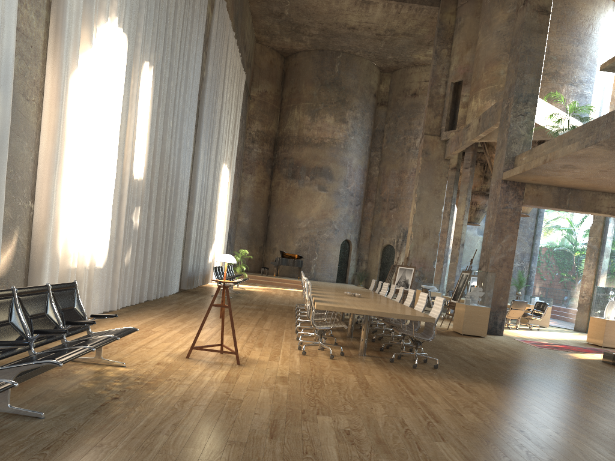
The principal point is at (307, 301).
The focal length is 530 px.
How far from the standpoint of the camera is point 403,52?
981 inches

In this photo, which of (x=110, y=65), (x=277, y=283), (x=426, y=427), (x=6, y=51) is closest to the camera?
(x=426, y=427)

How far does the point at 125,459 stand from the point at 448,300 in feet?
49.7

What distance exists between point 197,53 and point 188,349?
914 cm

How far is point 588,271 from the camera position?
17.7 m

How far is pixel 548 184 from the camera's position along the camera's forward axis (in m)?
12.9

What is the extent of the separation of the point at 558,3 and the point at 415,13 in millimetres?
6982

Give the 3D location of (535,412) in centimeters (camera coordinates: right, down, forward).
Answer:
(243, 118, 563)

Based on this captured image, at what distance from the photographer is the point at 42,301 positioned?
4.68m

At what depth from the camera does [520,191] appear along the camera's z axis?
13.1 meters

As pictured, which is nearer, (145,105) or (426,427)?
(426,427)

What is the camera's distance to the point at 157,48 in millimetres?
9675

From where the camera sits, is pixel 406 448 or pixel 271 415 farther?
pixel 271 415

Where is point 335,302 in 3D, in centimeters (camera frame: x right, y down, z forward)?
(40, 1, 763)

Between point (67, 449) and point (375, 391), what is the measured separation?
132 inches

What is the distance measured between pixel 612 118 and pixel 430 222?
11.1 meters

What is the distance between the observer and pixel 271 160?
27515 mm

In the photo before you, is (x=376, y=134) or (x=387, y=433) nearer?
(x=387, y=433)

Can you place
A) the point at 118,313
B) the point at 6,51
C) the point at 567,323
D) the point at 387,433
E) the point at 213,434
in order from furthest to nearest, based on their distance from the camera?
the point at 567,323, the point at 118,313, the point at 6,51, the point at 387,433, the point at 213,434

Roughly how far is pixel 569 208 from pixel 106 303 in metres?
11.0

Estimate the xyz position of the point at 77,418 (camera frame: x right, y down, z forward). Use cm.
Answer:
(-166, 84, 381)

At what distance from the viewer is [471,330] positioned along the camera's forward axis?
12.4m

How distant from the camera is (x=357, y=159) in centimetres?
2674
